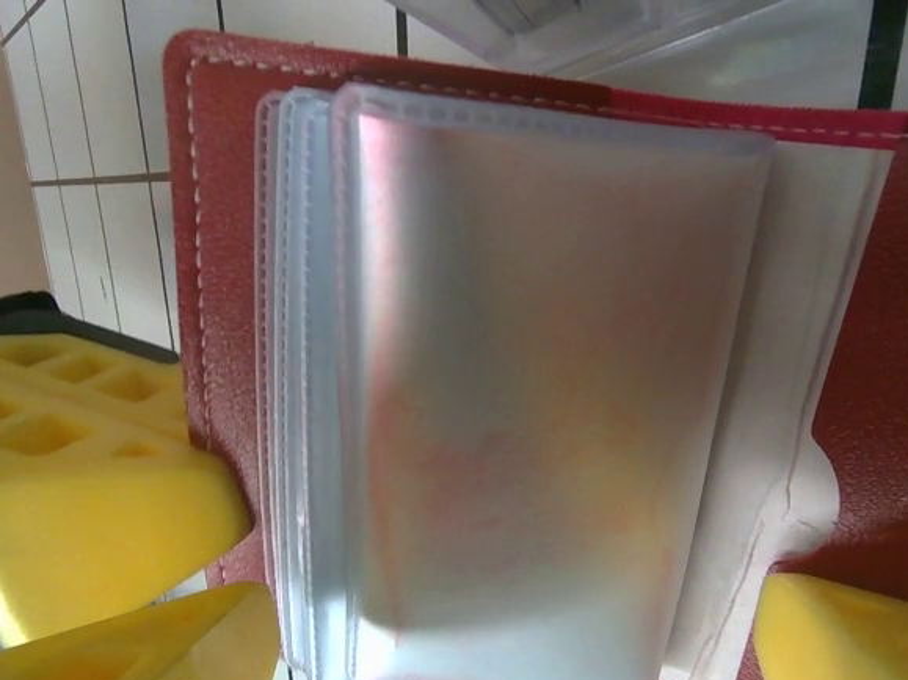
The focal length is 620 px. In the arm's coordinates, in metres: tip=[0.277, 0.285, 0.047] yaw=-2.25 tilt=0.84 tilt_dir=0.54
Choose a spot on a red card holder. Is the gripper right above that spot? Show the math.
Red card holder: pixel (907, 430)
Going straight down, the gripper lands at: (515, 611)
Offset right in the picture ~ 0.041 m
Offset up in the picture ~ 0.029 m
Picture right, in the arm's axes = (cos(yaw), sin(yaw)) = (cos(-2.25), sin(-2.25)) = (-0.628, -0.778)
Picture up, in the arm's axes = (-sin(yaw), cos(yaw)) = (0.778, -0.628)
Move = offset right * picture right + offset up * picture up = 0.041 * (-0.628, -0.778) + 0.029 * (0.778, -0.628) = (-0.003, -0.050) m
Goal = tip + move = (0.277, 0.285) + (-0.003, -0.050) = (0.274, 0.235) m
Distance to move = sqrt((-0.003)**2 + (-0.050)**2) = 0.050 m
Lined up (within 0.02 m)? 0.050 >= 0.02, so no
